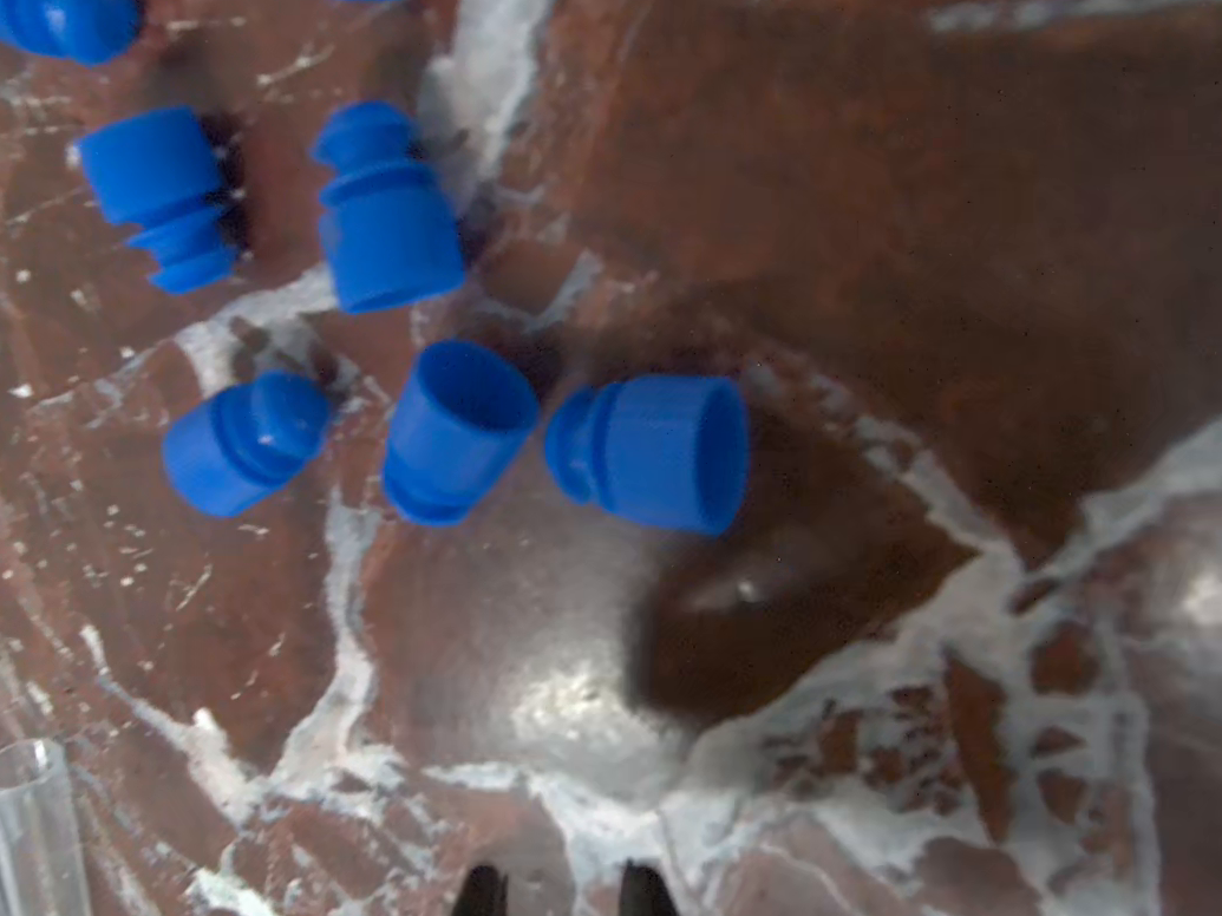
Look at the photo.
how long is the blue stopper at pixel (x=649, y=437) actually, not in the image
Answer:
around 2.3cm
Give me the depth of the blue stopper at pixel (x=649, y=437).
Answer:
Somewhere near 8.1cm.
